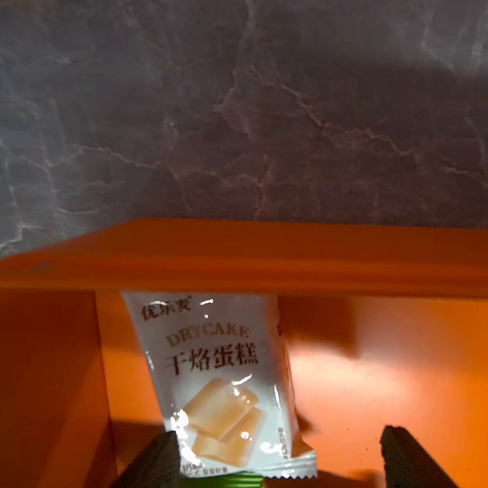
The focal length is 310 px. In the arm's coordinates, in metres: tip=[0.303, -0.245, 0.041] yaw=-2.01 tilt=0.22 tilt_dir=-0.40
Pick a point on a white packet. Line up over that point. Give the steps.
White packet: pixel (223, 376)
Spot straight below the gripper: (282, 415)
Offset right in the picture ≈ -0.019 m
Offset up in the picture ≈ 0.017 m
Picture right, in the arm's axes = (cos(yaw), sin(yaw)) = (cos(-2.01), sin(-2.01)) = (-0.425, -0.905)
Picture up, in the arm's axes = (-sin(yaw), cos(yaw)) = (0.905, -0.425)
Move = offset right × picture right + offset up × picture up = -0.019 × (-0.425, -0.905) + 0.017 × (0.905, -0.425) = (0.023, 0.010) m
Target = tip + move = (0.303, -0.245) + (0.023, 0.010) = (0.326, -0.235) m
Distance to move = √(0.023² + 0.010²) = 0.025 m
Lined up before the move (within 0.02 m)? 0.025 ≥ 0.02, so no
